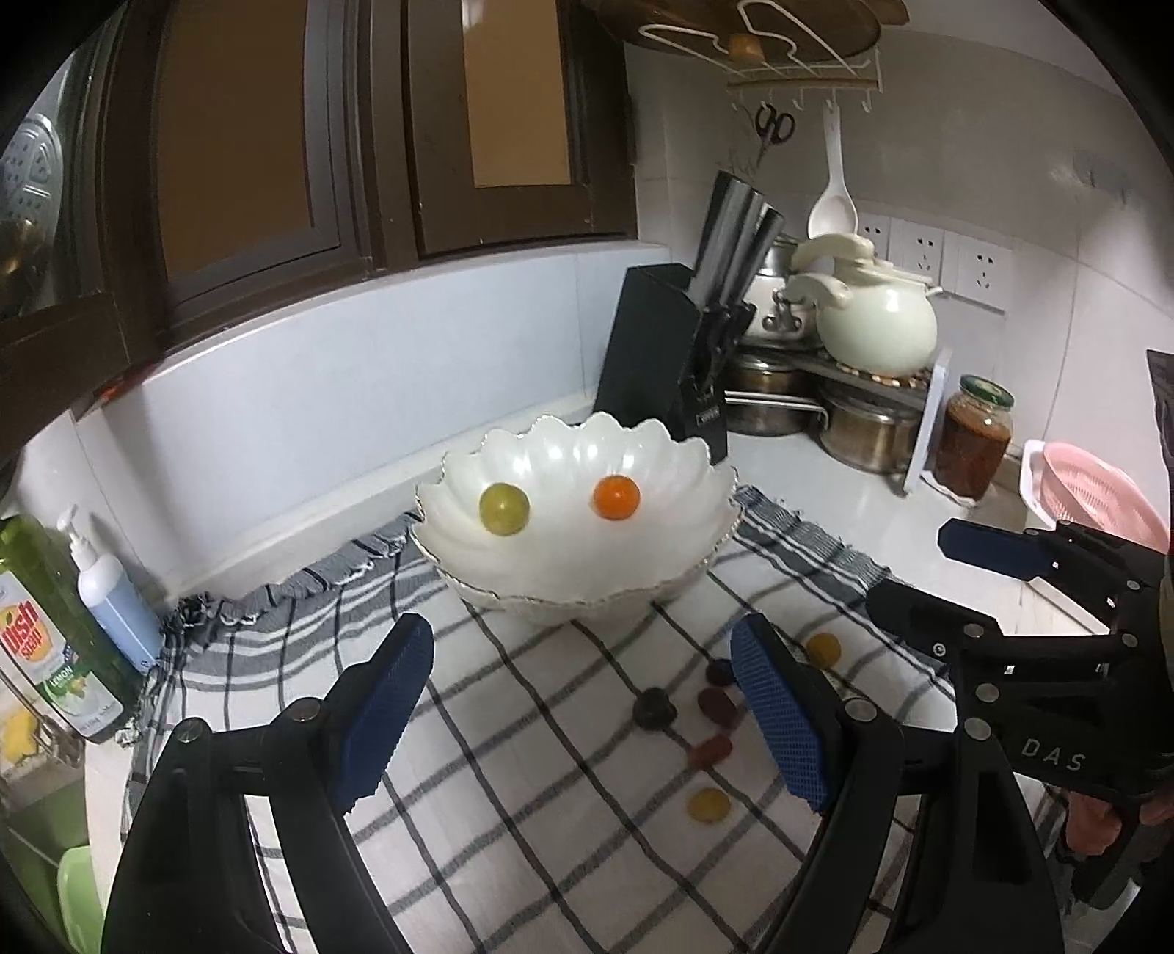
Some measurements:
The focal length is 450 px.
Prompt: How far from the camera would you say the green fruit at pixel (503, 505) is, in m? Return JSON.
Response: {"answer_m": 0.410}

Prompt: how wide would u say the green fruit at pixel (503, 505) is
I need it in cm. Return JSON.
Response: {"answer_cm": 4.7}

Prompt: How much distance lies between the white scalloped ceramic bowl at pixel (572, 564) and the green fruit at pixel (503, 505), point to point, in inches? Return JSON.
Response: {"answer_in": 3.3}

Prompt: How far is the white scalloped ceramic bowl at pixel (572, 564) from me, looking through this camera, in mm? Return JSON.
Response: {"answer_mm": 394}

